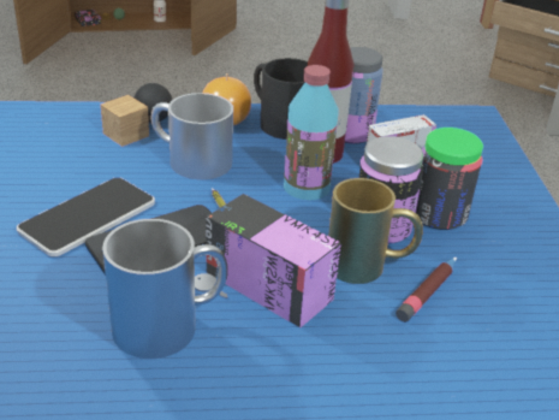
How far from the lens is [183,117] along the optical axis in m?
1.064

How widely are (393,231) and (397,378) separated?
215mm

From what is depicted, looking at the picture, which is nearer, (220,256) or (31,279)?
(220,256)

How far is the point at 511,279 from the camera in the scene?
0.902m

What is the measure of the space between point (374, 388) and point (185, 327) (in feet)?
0.635

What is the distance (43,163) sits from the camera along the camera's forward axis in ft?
3.445

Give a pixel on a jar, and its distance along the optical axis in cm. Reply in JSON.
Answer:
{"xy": [449, 177], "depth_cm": 92.5}

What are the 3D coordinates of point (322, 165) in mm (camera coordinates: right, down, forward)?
(54, -56, 987)

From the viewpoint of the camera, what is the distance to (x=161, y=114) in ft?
3.705

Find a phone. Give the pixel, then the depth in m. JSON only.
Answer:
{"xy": [84, 216], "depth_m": 0.944}

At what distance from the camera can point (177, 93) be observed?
8.396 feet

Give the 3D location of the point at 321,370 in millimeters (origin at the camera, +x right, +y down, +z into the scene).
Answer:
(41, 158, 771)

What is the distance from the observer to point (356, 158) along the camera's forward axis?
110.4 cm

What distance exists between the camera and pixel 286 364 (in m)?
0.775

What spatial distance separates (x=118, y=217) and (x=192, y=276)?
0.746 feet

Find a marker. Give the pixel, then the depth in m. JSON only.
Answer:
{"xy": [424, 290], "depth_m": 0.853}

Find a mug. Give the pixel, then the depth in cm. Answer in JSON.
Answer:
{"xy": [197, 140], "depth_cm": 100.3}

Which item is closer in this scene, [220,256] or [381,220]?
[220,256]

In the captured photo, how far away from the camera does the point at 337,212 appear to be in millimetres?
845

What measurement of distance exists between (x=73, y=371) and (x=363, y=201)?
36.5cm
